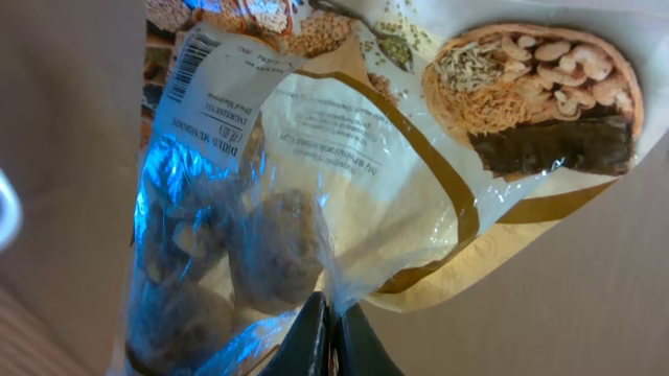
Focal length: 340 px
<question>Can you tell how far the spot at pixel (108, 272) is from the camera?</question>
<answer>about 283 mm</answer>
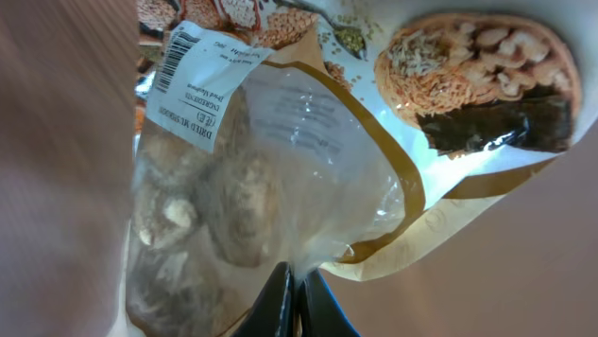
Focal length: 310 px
<question>Can you tell how far the spot at pixel (60, 131) is from the camera?</question>
<answer>about 238 mm</answer>
